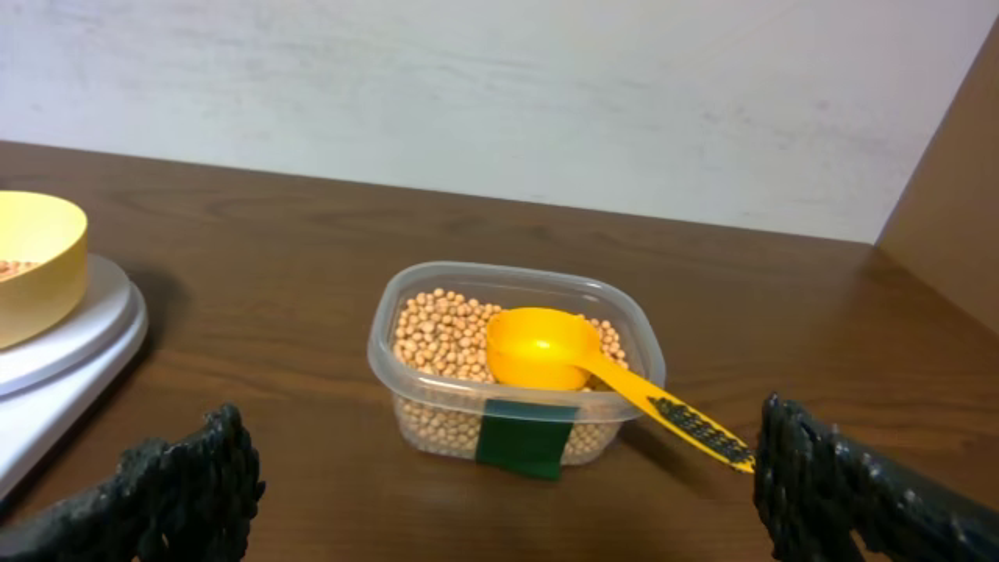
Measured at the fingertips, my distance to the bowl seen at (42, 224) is 358 mm.
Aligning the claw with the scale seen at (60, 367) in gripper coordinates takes 231 mm to the left and 82 mm down.
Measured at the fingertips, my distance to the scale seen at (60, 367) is 287 mm.
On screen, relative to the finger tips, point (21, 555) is lower.
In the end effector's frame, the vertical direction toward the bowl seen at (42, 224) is down.
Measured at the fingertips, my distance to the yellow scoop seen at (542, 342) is 195 mm.
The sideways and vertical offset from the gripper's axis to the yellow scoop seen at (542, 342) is 26 mm to the right and 82 mm down.
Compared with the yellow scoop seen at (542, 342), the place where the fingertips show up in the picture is lower.
